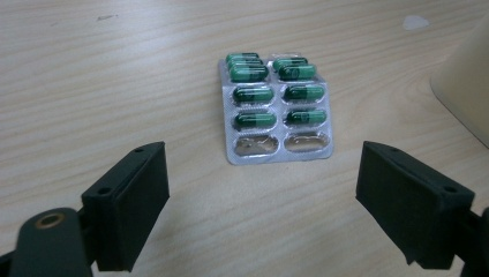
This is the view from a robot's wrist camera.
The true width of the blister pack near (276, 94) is 5.6cm.
